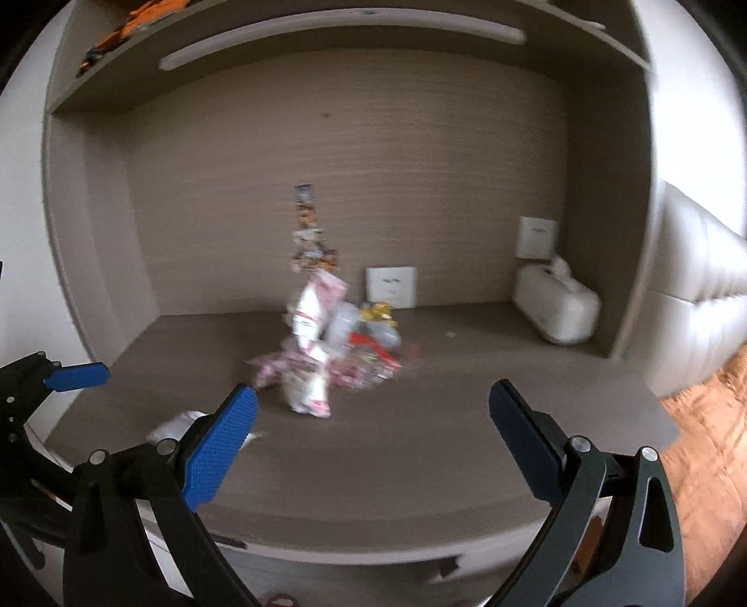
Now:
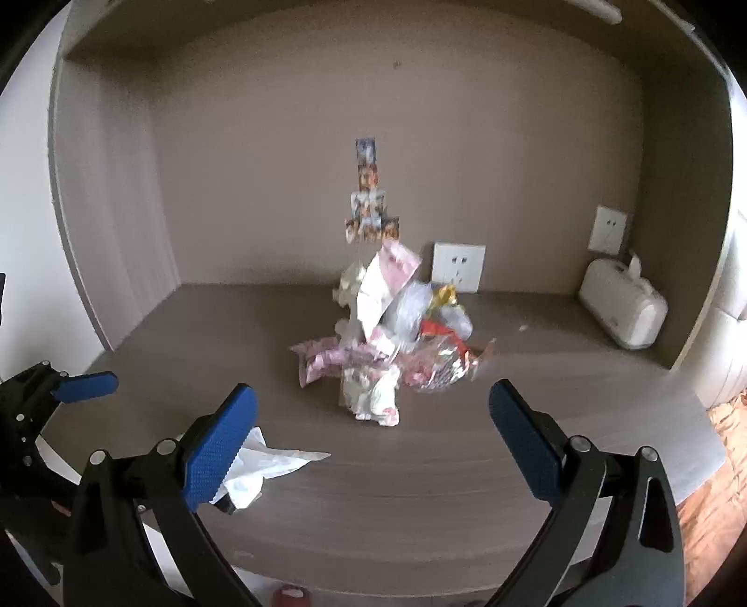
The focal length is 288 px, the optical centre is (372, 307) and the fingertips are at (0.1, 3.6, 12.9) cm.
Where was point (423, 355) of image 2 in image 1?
[351, 361]
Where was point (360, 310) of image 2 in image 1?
[298, 327]
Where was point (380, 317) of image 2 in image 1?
[317, 332]
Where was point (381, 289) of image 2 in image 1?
[315, 310]
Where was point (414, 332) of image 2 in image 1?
[344, 343]
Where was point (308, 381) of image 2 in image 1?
[260, 386]
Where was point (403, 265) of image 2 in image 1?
[332, 288]
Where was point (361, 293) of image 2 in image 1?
[298, 313]
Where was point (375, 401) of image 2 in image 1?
[307, 397]
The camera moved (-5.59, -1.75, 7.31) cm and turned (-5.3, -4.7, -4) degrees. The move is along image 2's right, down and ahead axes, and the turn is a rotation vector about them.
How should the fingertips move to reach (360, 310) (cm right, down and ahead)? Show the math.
Match in image 1: (298, 327)
Lens distortion: too large to triangulate
Depth ≈ 31.1 cm
Right of the camera = (x - centre x) · depth / focal length = (360 - 372) · 31.1 / 288 = -1.3 cm
Down from the camera = (y - centre y) · depth / focal length = (310 - 307) · 31.1 / 288 = 0.3 cm
Offset = (right, down, depth) - fingertips = (-1.3, 0.3, 31.1) - (0.1, 3.6, 12.9) = (-1.4, -3.3, 18.2) cm
Is that point where the fingertips would close? no
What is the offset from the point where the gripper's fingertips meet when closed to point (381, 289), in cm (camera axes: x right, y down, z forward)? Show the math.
Match in image 1: (315, 310)
Lens distortion: small
With the camera's turn undone = (315, 310) rotated by (5.3, 4.7, 4) degrees = (340, 280)
Shift in x = 340 - 381 = -41 px
Pixels from centre = 340 - 372 = -32 px
Depth = (focal length · move right - pixels from centre · move ahead) / shift = (288 · (-5.59) - (-32) · 7.31) / (-41) = (-1609.92 - (-233.92)) / (-41) = -1376 / (-41) = 33.6 cm
Right of the camera = (x - centre x) · depth / focal length = (381 - 372) · 33.6 / 288 = 1.1 cm
Down from the camera = (y - centre y) · depth / focal length = (289 - 307) · 33.6 / 288 = -2.1 cm
Offset = (right, down, depth) - fingertips = (1.1, -2.1, 33.6) - (0.1, 3.6, 12.9) = (1.0, -5.7, 20.7) cm
Is that point where the fingertips would close? no
